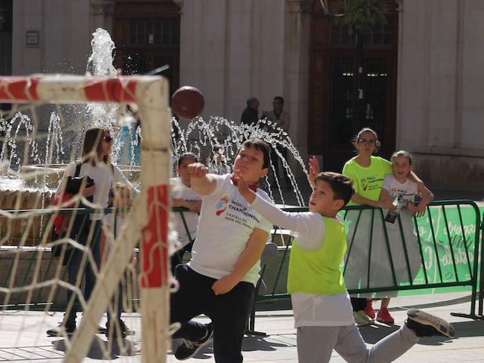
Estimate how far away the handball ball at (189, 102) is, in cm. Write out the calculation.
Opposite edges: (170, 102), (204, 102)
Actual span: about 24.1 cm
Span in pixels = 204 - 170 = 34 px
Focal length: about 1220 px
Distance = focal length * actual span / span in pixels = 1220 * 24.1 / 34 = 864.8 cm
